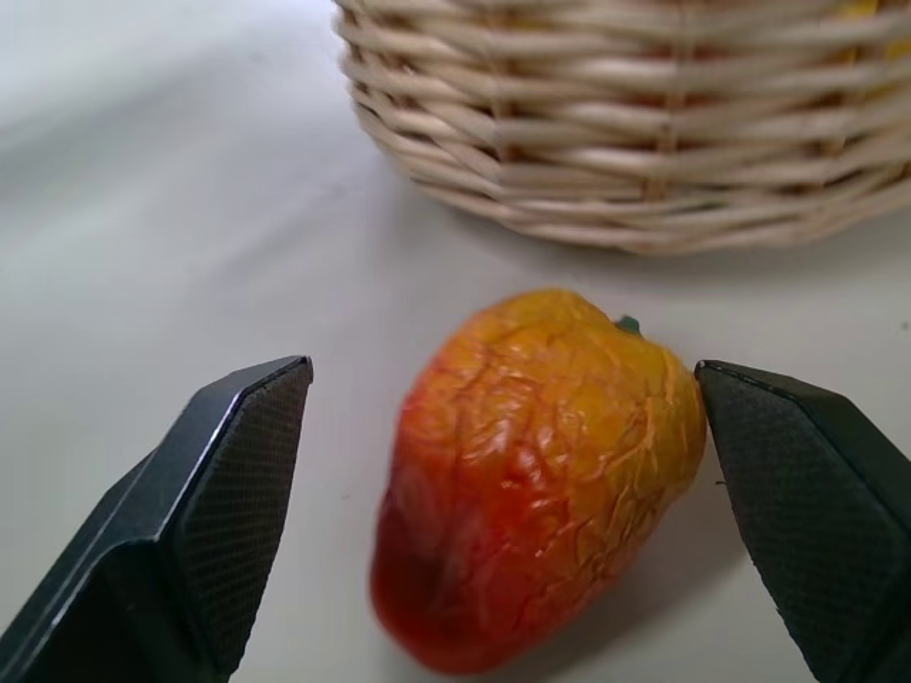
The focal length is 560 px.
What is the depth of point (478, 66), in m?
0.119
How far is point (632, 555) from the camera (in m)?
0.090
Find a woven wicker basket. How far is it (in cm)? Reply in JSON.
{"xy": [649, 127], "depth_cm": 11.6}
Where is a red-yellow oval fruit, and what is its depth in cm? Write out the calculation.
Location: (551, 437)
Endpoints: (397, 638), (628, 331)
Apparent size = √((628 − 397)² + (638 − 331)²) = 384 px
True size ≈ 6.3 cm
Depth = focal length × true size / apparent size = 560 × 6.3 / 384 = 9.2 cm
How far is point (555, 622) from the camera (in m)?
0.085
